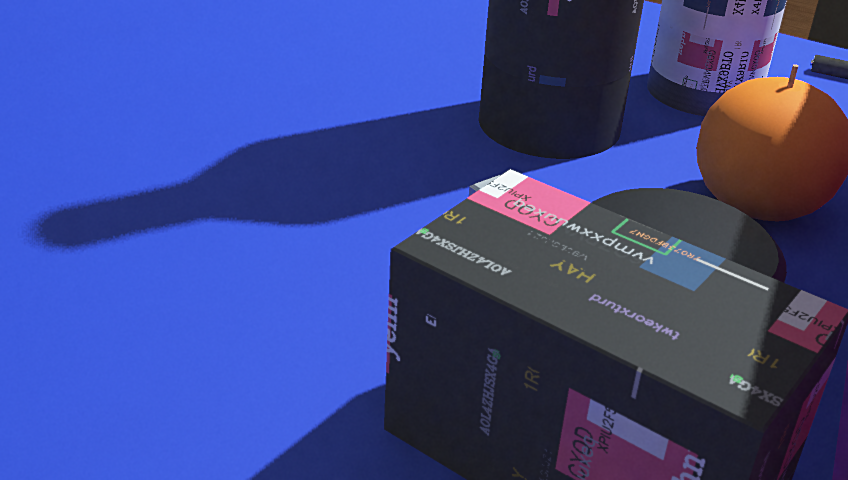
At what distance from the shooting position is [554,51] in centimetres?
48.8

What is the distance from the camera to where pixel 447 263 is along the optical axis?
0.306 metres

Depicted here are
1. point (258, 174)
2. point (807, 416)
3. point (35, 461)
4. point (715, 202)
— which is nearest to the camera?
point (807, 416)

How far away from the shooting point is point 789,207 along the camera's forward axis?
0.453 meters

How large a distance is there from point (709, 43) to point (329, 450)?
321 mm

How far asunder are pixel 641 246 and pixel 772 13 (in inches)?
10.91

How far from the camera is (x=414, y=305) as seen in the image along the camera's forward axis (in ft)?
1.039

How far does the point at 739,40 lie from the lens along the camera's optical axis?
54.2 cm

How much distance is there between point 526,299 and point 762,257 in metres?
0.141

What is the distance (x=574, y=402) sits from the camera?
29.1cm

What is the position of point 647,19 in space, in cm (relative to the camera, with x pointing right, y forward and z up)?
(14.8, 68.2, 14.6)

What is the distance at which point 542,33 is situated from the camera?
0.485 meters

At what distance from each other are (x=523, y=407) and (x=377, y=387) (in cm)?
8.2

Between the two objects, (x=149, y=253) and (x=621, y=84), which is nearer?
(x=149, y=253)

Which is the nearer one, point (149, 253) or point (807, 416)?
point (807, 416)

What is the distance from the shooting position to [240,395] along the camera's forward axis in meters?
0.366

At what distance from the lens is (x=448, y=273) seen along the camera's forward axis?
0.302m

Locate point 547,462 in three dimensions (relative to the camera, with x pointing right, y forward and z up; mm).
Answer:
(37, 309, -67)

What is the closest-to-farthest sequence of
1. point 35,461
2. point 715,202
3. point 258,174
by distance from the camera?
point 35,461, point 715,202, point 258,174

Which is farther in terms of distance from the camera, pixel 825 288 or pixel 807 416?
pixel 825 288

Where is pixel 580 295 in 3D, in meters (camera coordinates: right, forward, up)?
(0.045, 0.296, -0.016)

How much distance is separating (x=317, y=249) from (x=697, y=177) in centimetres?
19.7

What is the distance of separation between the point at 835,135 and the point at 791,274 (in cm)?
6.3
